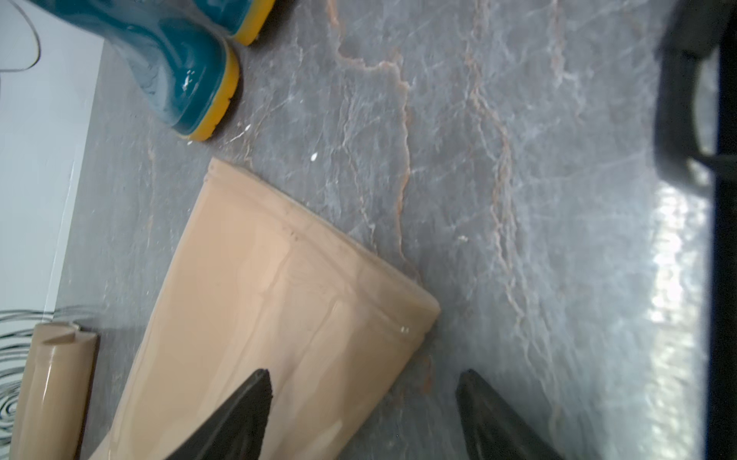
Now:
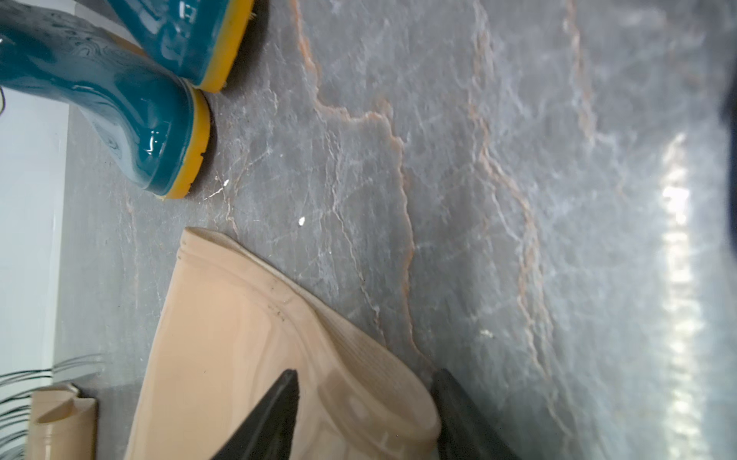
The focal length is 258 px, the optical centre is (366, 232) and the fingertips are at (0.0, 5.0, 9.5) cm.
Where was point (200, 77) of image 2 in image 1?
[237, 26]
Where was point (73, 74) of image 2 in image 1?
[126, 17]
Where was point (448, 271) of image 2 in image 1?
[436, 189]
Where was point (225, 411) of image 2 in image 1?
[232, 326]
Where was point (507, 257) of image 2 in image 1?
[485, 175]
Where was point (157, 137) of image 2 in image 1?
[193, 77]
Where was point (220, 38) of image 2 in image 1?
out of view
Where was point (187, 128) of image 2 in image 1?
[219, 73]
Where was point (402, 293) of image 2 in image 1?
[395, 211]
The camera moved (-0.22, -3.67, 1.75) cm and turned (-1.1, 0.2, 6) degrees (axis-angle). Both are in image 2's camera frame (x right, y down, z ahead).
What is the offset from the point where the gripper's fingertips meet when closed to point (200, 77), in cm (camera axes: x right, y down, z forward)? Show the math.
Same point in image 1: (237, 26)
Lens distortion: small, but non-square pixels can throw off triangulation
Estimated depth ≈ 14.7 cm
Right of the camera ≈ -9.5 cm
Down from the camera ≈ -8.3 cm
Offset = (right, down, depth) − fingertips = (-9.5, -8.3, 14.7) − (0.0, 5.0, 9.5) = (-9.5, -13.3, 5.2) cm
Would closing now pinch that exact spot? no
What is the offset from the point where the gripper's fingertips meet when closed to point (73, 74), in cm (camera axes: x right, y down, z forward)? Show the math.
Same point in image 1: (126, 17)
Lens distortion: small, but non-square pixels can throw off triangulation
Estimated depth ≈ 16.3 cm
Right of the camera ≈ -18.5 cm
Down from the camera ≈ -9.4 cm
Offset = (right, down, depth) − fingertips = (-18.5, -9.4, 16.3) − (0.0, 5.0, 9.5) = (-18.5, -14.4, 6.8) cm
Would closing now pinch that exact spot? no
